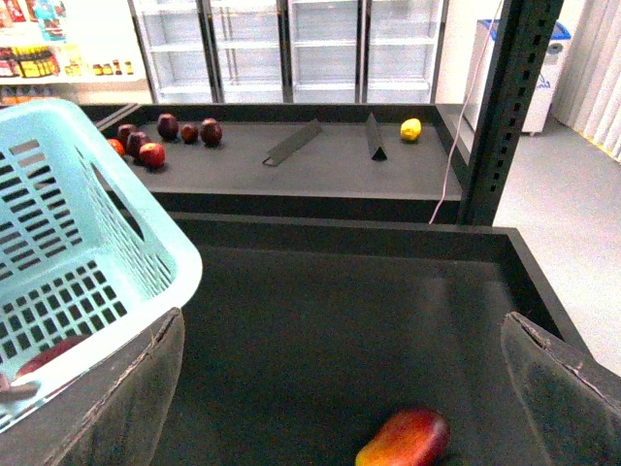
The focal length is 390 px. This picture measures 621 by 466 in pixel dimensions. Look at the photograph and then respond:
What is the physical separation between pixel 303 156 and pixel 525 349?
1.18 m

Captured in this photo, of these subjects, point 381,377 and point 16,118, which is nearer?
point 16,118

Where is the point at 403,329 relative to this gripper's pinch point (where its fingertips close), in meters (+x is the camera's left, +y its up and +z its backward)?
(-0.145, -0.130, -0.540)

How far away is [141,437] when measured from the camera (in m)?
0.08

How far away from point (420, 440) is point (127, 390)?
1.439 ft

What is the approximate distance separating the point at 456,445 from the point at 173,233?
418 millimetres

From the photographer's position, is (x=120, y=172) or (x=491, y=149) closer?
(x=120, y=172)

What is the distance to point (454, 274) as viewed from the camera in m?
0.75

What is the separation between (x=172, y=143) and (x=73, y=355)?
1.25 meters

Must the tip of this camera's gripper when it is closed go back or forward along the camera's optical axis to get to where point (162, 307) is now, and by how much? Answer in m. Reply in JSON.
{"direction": "forward", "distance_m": 0.160}

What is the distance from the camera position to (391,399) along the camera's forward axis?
526mm

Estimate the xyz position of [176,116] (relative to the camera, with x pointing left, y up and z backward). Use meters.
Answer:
(0.548, 0.496, -1.567)

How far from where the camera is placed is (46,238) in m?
0.46

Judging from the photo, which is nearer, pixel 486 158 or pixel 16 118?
pixel 16 118

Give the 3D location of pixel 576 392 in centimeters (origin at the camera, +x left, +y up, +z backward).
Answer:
(-5.2, -3.0, -7.5)

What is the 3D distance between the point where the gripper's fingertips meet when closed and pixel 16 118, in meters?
0.44

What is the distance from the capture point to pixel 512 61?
0.61 m

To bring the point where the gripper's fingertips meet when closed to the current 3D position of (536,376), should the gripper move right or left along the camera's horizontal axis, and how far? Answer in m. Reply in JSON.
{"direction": "right", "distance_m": 0.042}

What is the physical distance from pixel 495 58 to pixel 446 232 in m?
0.32

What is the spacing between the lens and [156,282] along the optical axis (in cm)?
38.4

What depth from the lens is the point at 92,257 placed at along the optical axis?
1.675ft

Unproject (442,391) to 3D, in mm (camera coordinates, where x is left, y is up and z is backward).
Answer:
(-184, -214, -535)

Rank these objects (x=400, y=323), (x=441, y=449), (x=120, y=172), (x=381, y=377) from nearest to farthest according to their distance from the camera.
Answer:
(x=120, y=172) < (x=441, y=449) < (x=381, y=377) < (x=400, y=323)

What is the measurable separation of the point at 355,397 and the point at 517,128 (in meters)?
0.52

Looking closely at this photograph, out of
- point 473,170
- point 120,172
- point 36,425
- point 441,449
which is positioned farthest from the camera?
point 473,170

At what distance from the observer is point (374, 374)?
1.856ft

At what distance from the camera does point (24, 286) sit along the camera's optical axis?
0.47 meters
